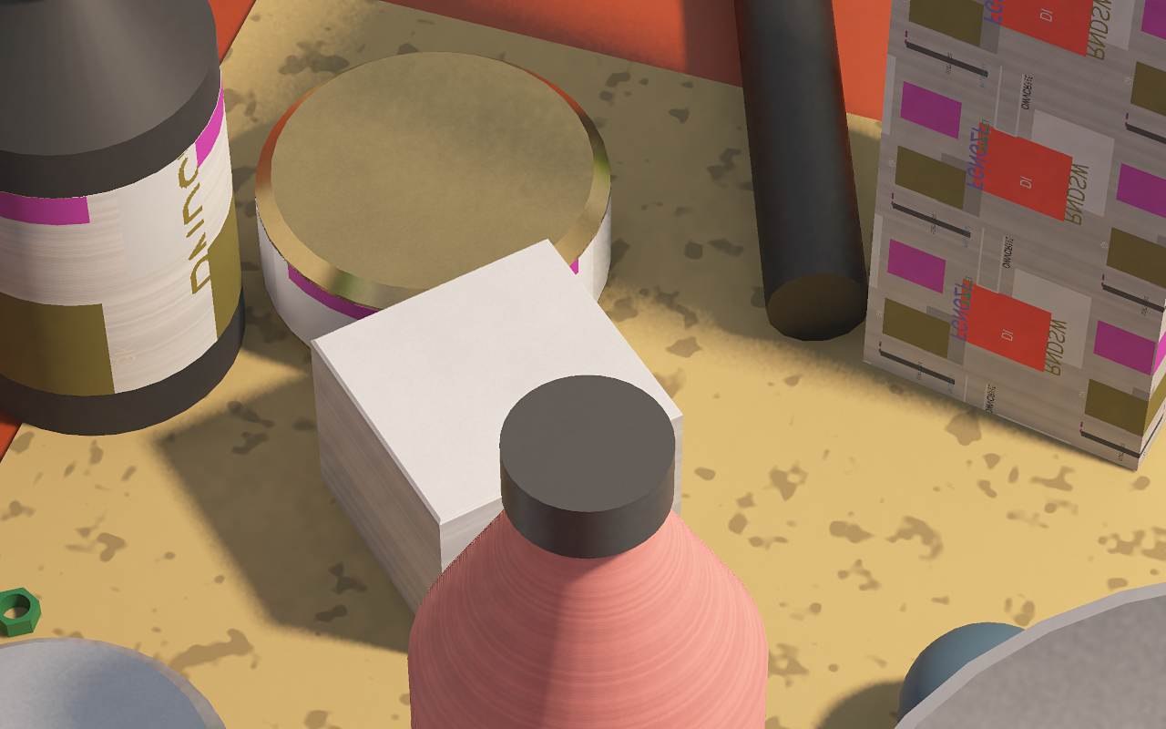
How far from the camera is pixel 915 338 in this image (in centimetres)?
93.7

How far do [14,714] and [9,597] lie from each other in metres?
0.152

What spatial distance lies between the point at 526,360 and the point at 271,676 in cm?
9.2

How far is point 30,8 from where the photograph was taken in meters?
0.858

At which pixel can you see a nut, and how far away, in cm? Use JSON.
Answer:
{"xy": [21, 622], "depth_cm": 89.8}

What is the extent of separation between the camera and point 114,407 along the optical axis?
0.932m

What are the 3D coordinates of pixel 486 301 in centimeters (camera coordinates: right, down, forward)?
(-2.2, -1.4, 89.8)

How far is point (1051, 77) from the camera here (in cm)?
85.2

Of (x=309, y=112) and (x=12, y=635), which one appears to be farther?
(x=309, y=112)

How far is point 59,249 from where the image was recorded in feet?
2.914

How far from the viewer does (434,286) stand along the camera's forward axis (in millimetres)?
923

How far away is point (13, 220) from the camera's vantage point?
88.4 cm

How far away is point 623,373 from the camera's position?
88.4 centimetres

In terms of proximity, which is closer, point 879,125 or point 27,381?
point 27,381

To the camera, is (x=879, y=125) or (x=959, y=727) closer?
(x=959, y=727)

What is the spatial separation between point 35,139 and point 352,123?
0.367ft

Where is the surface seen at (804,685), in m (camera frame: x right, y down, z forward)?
(0.050, 0.072, 0.892)
